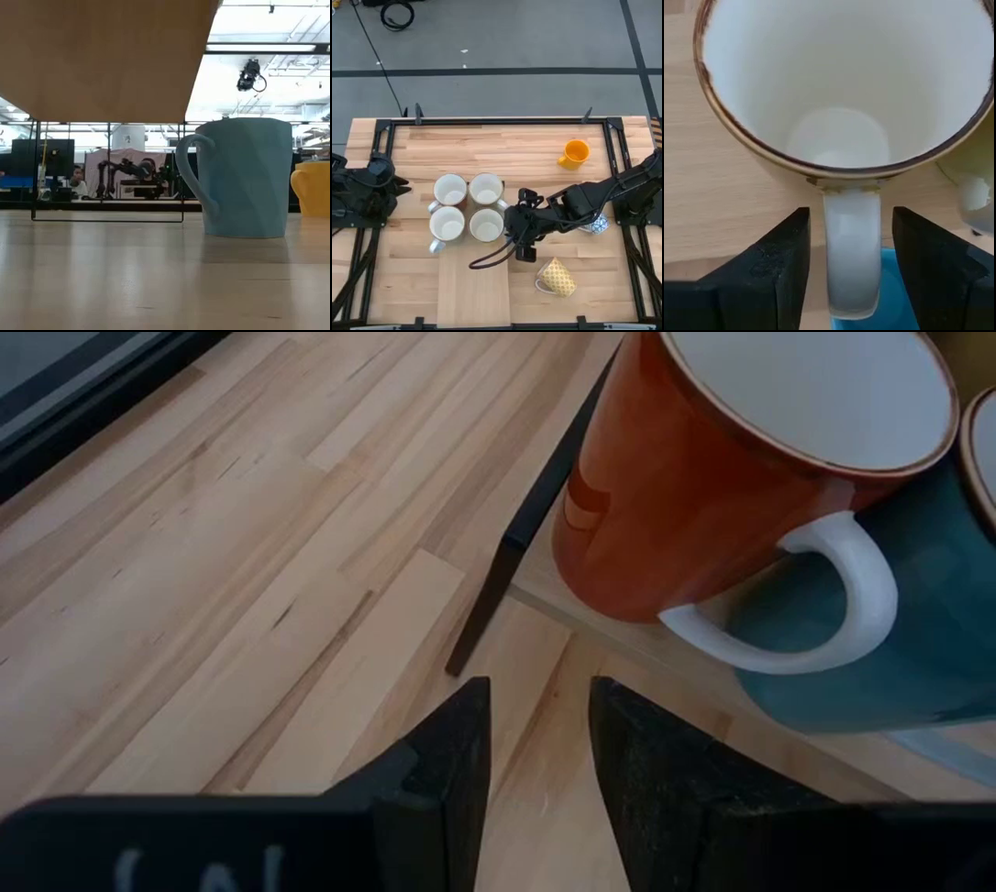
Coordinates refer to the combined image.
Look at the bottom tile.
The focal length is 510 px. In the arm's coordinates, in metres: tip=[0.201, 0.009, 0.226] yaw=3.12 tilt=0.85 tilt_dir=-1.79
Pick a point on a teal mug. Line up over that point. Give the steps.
Teal mug: at (919, 628)
Where the gripper would land: (435, 818)
Offset right in the picture ≈ 0.109 m
Offset up in the picture ≈ 0.028 m
Picture right, in the arm's axes = (cos(yaw), sin(yaw)) = (cos(3.12), sin(3.12)) = (-1.000, 0.022)
Picture up, in the arm's axes = (-sin(yaw), cos(yaw)) = (-0.022, -1.000)
Move = offset right * picture right + offset up * picture up = 0.109 * (-1.000, 0.022) + 0.028 * (-0.022, -1.000) = (-0.110, -0.026) m
New position = tip + move = (0.201, 0.009) + (-0.110, -0.026) = (0.091, -0.017) m
Distance to move = sqrt((-0.110)^2 + (-0.026)^2) = 0.113 m
Lined up before moving (within 0.02 m)? 0.113 >= 0.02, so no
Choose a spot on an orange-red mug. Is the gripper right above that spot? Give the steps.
Orange-red mug: at (732, 472)
Where the gripper would land: (435, 818)
Offset right in the picture ≈ 0.044 m
Offset up in the picture ≈ 0.056 m
Picture right, in the arm's axes = (cos(yaw), sin(yaw)) = (cos(3.12), sin(3.12)) = (-1.000, 0.022)
Picture up, in the arm's axes = (-sin(yaw), cos(yaw)) = (-0.022, -1.000)
Move = offset right * picture right + offset up * picture up = 0.044 * (-1.000, 0.022) + 0.056 * (-0.022, -1.000) = (-0.045, -0.055) m
New position = tip + move = (0.201, 0.009) + (-0.045, -0.055) = (0.156, -0.046) m
Distance to move = sqrt((-0.045)^2 + (-0.055)^2) = 0.071 m
Lined up (within 0.02 m)? 0.071 >= 0.02, so no
